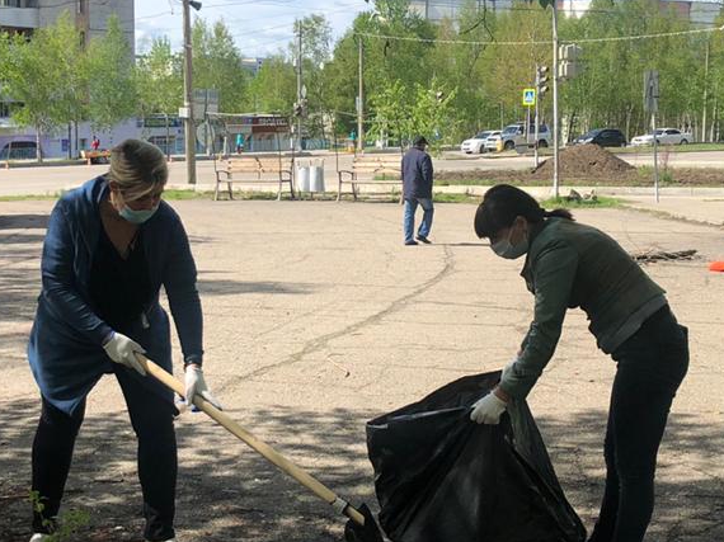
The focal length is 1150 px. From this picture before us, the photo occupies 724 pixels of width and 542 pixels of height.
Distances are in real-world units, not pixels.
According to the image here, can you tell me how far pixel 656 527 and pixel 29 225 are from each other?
57.6 ft

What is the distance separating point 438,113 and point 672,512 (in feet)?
169

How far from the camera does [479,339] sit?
30.0 ft

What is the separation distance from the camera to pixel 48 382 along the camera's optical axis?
13.6 ft

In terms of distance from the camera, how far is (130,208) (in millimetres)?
4035

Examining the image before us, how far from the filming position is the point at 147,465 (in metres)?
4.21

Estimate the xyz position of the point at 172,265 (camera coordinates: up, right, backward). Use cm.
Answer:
(2, -70, -420)

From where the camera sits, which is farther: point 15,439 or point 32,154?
point 32,154

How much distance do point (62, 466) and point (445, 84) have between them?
226 feet

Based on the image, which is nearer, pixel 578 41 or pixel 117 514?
pixel 117 514

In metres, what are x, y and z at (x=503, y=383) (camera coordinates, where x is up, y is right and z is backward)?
(-0.39, 0.48, -3.96)

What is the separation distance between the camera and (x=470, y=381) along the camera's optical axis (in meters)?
4.33

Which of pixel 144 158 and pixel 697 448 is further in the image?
pixel 697 448

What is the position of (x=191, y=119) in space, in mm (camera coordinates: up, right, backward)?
(4545, -5139, -34307)

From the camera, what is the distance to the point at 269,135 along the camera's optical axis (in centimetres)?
7884

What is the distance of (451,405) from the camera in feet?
14.2

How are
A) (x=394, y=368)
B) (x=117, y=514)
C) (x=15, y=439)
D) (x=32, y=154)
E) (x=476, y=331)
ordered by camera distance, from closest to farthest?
(x=117, y=514) → (x=15, y=439) → (x=394, y=368) → (x=476, y=331) → (x=32, y=154)

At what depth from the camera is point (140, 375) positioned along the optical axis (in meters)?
4.16

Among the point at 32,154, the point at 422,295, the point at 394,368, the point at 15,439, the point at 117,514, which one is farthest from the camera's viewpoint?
the point at 32,154

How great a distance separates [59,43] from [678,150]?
121 ft

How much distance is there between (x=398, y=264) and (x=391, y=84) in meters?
49.8

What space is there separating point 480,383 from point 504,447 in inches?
13.1

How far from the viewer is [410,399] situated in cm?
700
